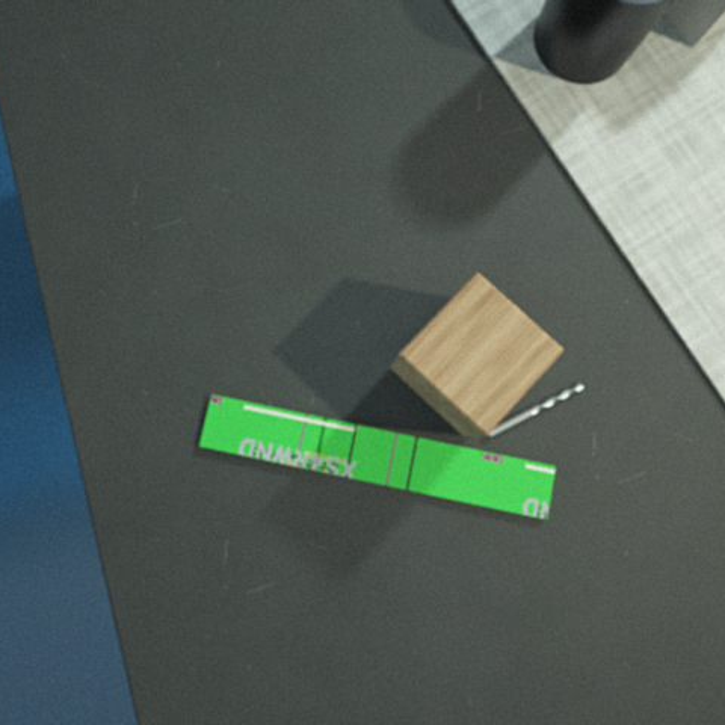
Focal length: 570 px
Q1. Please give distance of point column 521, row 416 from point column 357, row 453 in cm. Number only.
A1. 7.9

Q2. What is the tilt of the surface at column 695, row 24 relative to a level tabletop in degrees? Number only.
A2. 90

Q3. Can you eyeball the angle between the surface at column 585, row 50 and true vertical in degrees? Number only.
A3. 1

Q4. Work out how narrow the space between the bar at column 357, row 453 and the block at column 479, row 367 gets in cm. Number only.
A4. 0.5

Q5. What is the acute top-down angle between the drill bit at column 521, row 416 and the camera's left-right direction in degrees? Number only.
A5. 27

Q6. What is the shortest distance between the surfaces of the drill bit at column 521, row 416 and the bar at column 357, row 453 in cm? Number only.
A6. 0.7

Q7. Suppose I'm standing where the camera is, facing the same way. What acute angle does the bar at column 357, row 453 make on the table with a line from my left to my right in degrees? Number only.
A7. 12

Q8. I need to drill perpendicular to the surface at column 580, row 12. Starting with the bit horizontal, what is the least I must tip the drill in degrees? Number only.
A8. 0

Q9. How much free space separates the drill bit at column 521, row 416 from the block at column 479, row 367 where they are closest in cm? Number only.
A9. 0.7

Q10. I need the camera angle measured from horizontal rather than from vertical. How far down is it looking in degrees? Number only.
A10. 83

